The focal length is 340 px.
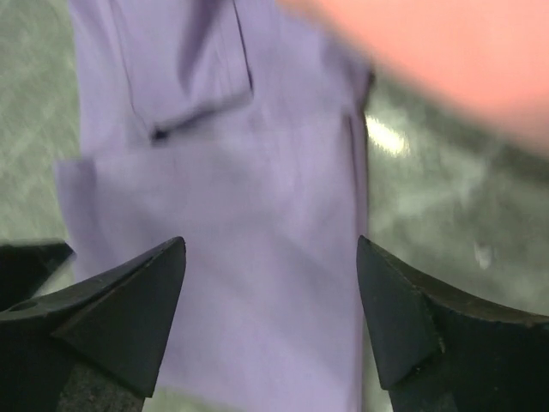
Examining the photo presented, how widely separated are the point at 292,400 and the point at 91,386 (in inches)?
8.16

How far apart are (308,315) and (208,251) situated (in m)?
0.091

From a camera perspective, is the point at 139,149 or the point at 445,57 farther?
the point at 139,149

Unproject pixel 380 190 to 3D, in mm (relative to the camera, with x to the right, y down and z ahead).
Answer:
(62, -9, 212)

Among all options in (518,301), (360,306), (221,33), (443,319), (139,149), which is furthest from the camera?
(139,149)

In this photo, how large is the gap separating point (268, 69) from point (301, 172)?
75 millimetres

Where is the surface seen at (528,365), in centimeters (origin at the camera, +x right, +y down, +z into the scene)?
(3.7, 2.4, 4.9)

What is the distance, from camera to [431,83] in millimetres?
110

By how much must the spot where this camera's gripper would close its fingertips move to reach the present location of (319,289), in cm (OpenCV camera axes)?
(3.2, 4.0, 8.4)

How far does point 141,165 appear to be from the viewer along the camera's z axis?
28.3cm

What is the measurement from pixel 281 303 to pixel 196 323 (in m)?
0.080

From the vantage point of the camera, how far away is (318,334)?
0.776ft

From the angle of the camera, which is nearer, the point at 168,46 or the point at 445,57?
the point at 445,57

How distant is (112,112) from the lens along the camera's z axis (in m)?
0.291

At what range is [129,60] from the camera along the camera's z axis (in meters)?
0.278

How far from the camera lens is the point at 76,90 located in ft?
1.001

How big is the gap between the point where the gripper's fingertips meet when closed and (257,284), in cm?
11.1

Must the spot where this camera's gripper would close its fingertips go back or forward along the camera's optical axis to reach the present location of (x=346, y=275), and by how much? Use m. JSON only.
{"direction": "forward", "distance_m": 0.076}

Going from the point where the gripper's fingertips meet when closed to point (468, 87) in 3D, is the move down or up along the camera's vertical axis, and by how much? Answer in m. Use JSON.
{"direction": "up", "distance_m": 0.055}

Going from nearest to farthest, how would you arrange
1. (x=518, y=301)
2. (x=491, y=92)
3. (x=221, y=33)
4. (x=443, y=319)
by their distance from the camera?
(x=443, y=319) < (x=491, y=92) < (x=518, y=301) < (x=221, y=33)

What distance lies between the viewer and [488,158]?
0.188 meters

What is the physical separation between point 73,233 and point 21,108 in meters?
0.140

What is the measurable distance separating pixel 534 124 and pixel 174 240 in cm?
13.1

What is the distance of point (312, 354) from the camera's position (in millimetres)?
240

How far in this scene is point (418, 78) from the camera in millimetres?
112

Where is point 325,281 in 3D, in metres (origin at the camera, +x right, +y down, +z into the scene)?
(0.030, 0.053, 0.231)

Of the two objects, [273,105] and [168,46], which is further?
[168,46]
